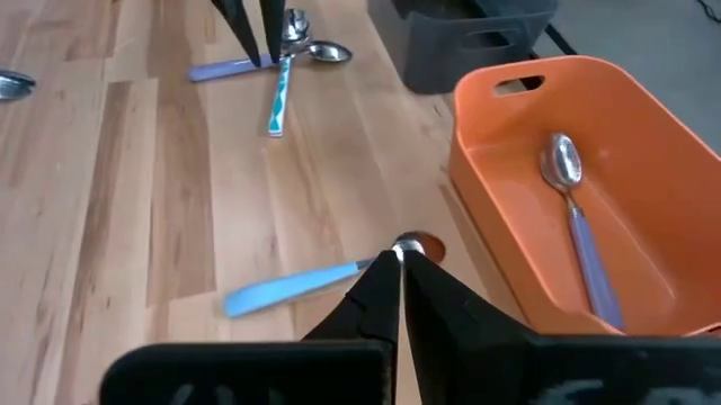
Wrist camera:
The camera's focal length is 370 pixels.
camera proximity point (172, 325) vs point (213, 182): point (172, 325)
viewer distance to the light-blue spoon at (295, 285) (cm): 23.6
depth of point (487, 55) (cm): 33.7
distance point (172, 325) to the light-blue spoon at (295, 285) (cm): 7.9
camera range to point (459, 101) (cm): 25.2
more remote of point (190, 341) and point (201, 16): point (201, 16)
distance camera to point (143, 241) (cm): 25.6
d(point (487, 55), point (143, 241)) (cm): 32.5
